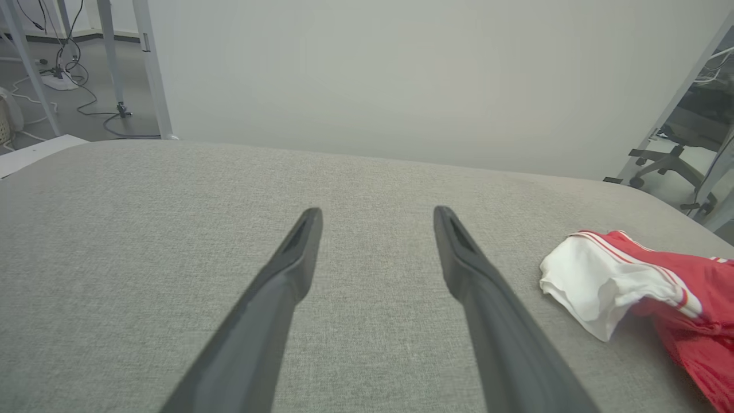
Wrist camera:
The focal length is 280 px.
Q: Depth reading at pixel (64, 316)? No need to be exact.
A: ~0.16 metres
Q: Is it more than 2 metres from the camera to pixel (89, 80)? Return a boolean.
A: false
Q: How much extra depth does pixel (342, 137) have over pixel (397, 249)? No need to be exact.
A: ~0.36 metres
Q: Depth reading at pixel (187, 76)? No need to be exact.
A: ~0.53 metres
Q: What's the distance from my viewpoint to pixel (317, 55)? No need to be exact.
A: ~0.52 metres
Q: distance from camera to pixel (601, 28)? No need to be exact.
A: ~0.51 metres
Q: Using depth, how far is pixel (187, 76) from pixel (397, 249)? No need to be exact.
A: ~0.55 metres
